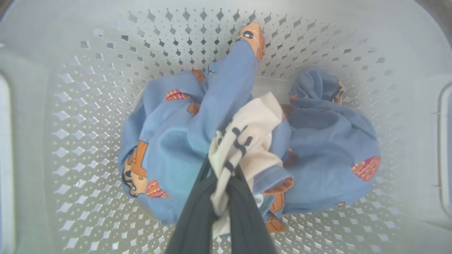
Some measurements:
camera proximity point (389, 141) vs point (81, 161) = point (81, 161)
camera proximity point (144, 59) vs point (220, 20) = point (220, 20)
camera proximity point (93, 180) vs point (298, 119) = point (93, 180)
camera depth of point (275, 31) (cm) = 14
